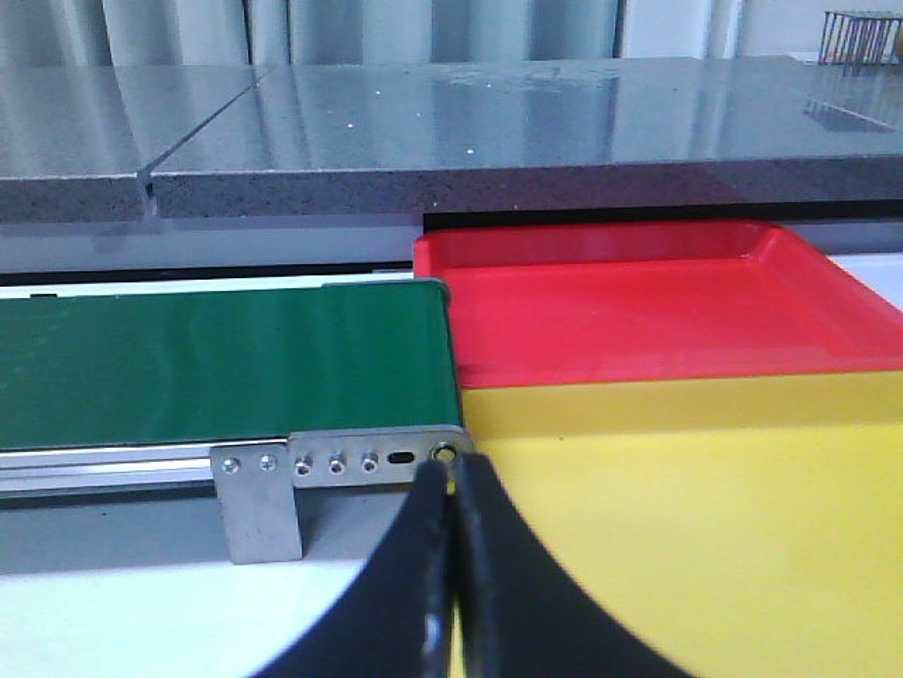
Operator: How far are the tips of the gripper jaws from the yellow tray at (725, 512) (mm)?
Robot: 278 millimeters
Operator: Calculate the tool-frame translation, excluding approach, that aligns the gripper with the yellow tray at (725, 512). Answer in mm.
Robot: right 135 millimeters and down 140 millimeters
